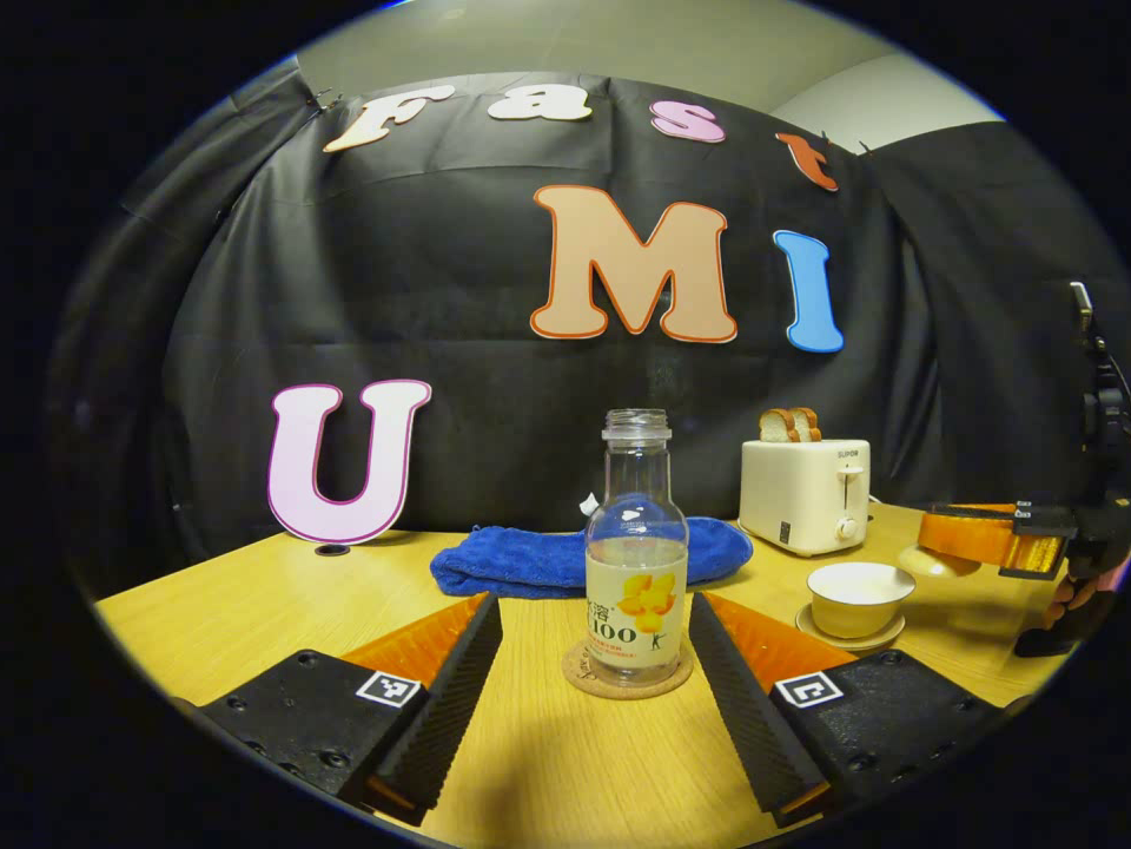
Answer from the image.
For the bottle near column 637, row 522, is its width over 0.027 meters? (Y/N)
Y
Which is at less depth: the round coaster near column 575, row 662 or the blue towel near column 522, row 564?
The nearer one is the round coaster.
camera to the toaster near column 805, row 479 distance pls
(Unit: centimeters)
39.7 centimeters or so.
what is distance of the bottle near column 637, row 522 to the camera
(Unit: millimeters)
Somewhere near 184 millimeters.
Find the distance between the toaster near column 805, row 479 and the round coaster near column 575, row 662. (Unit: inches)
Straight line: 13.4 inches.
